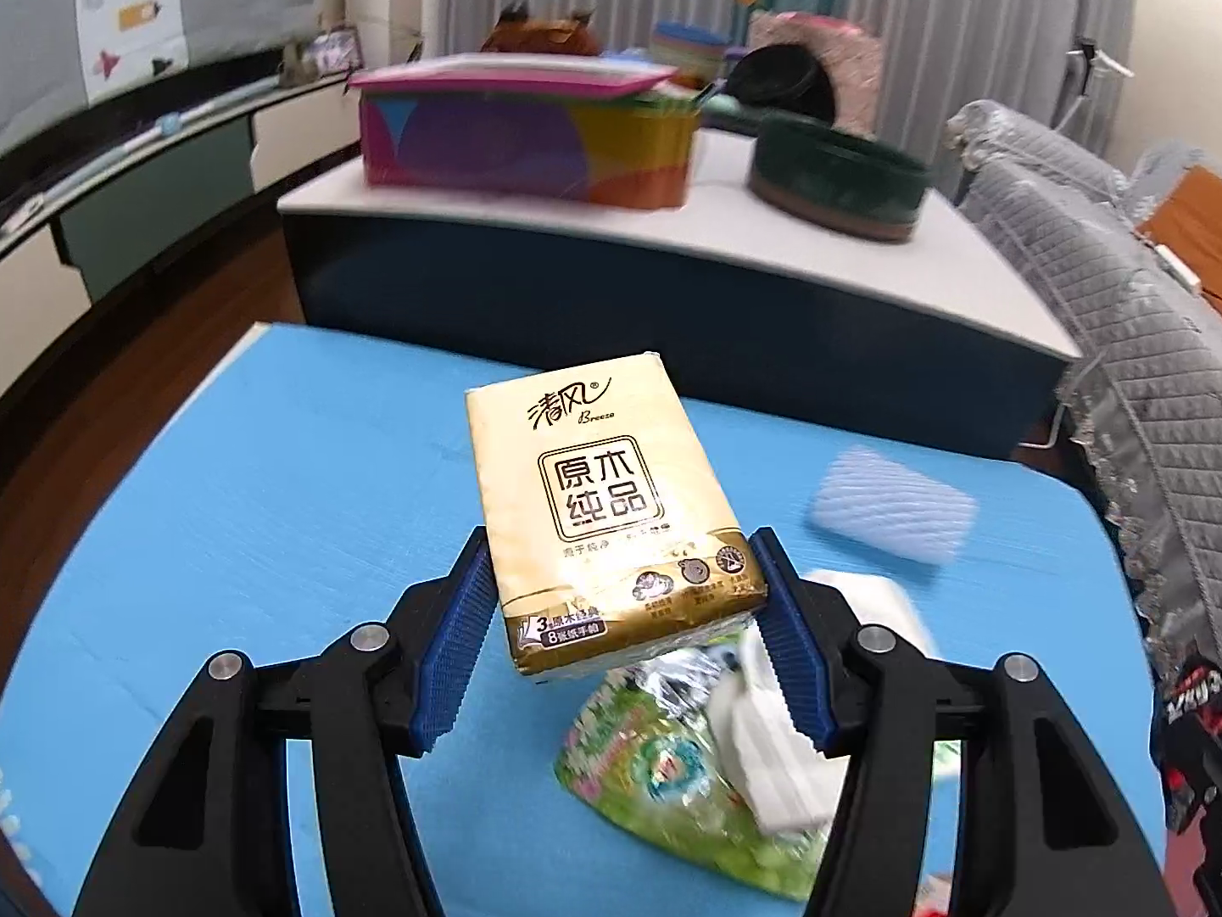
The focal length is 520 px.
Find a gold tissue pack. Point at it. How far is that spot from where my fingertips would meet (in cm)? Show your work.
Where the fingertips would meet: pixel (625, 541), depth ≈ 13.1 cm
Gold tissue pack: pixel (618, 550), depth ≈ 10.1 cm
Ahead = object depth - fingertip depth = 10.1 - 13.1 = -3.0 cm
Right of the fingertips ≈ -0.1 cm
Down from the fingertips ≈ -0.6 cm
Straight-line distance = √(ahead² + right² + down²) = √((-3.0)² + (-0.1)² + (-0.6)²) = 3.1 cm
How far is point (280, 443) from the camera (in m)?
0.267
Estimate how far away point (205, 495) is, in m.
0.229
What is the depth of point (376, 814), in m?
0.040
